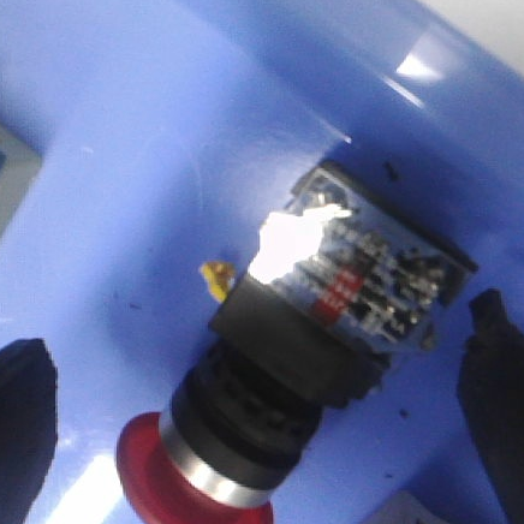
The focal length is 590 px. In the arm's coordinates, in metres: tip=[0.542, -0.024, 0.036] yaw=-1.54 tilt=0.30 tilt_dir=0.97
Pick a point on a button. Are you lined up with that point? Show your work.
Button: at (293, 361)
Going straight down, the gripper lands at: (255, 409)
Offset right in the picture ≈ 0.008 m
Offset up in the picture ≈ 0.015 m
Picture right, in the arm's axes = (cos(yaw), sin(yaw)) = (cos(-1.54), sin(-1.54)) = (0.031, -1.000)
Picture up, in the arm's axes = (-sin(yaw), cos(yaw)) = (1.000, 0.031)
Move = offset right * picture right + offset up * picture up = 0.008 * (0.031, -1.000) + 0.015 * (1.000, 0.031) = (0.015, -0.008) m
New position = tip + move = (0.542, -0.024) + (0.015, -0.008) = (0.557, -0.032) m
Length of the move = sqrt(0.015^2 + (-0.008)^2) = 0.017 m
Lined up (within 0.02 m)? 0.017 < 0.02, so yes
